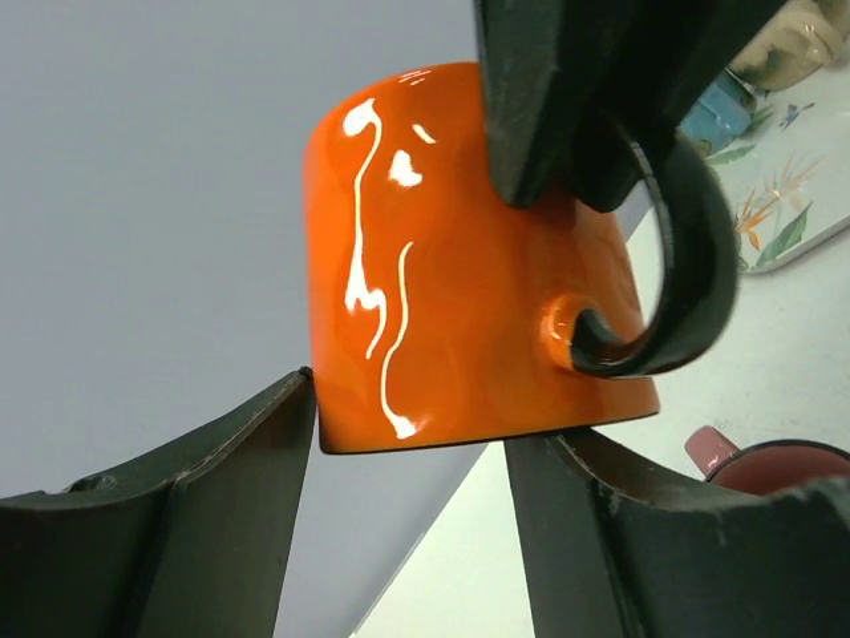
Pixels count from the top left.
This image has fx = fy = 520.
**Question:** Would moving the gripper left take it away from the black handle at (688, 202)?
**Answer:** Yes.

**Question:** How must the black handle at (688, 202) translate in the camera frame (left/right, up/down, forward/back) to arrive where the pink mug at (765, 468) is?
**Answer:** Right: 119 mm, down: 84 mm, forward: 162 mm.

